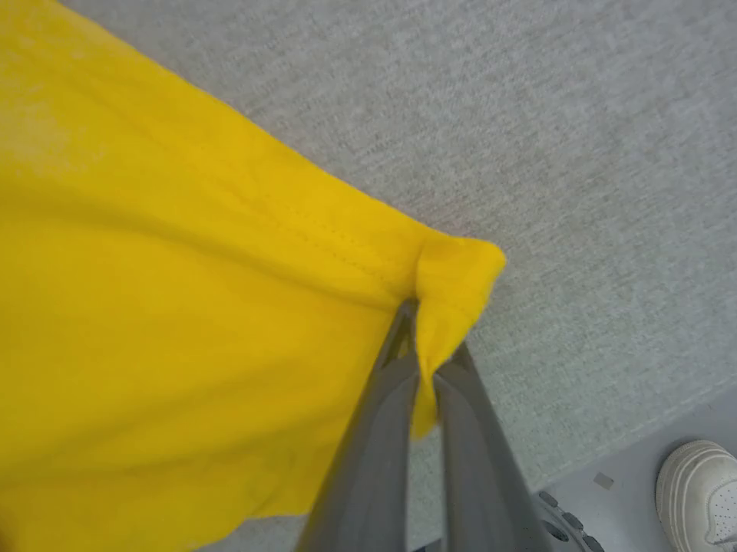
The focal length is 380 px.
### Let me know the depth of the garment at [150, 306]. In cm, please.
Relative to the camera, the garment at [150, 306] sits at a depth of 10.7 centimeters.

### Is it the case that the spot at [671, 438] is closer to the camera than the spot at [441, 198]? Answer yes or no.
no

### At what distance from the camera does the spot at [265, 146] appear? In cm, please.
The spot at [265, 146] is at a depth of 9.9 centimeters.

### How much distance lies between the spot at [162, 185] and the garment at [150, 306], point to point? In cm, please.
The distance of the spot at [162, 185] from the garment at [150, 306] is about 3.2 centimeters.

### Tell me how far into the scene the spot at [266, 320] sits, measured from the camera. In cm, please.
The distance between the lens and the spot at [266, 320] is 10.6 centimeters.

### How much distance separates the camera from the spot at [342, 310]? In cm, please.
The z-distance from the camera to the spot at [342, 310] is 10.5 centimeters.

### Depth estimate for the spot at [162, 185], please. In cm, please.
The depth at the spot at [162, 185] is 10.0 centimeters.

### Work out how far the spot at [266, 320] is from the spot at [265, 146]. In cm, please.
Measured in 3D, the distance from the spot at [266, 320] to the spot at [265, 146] is 4.6 centimeters.

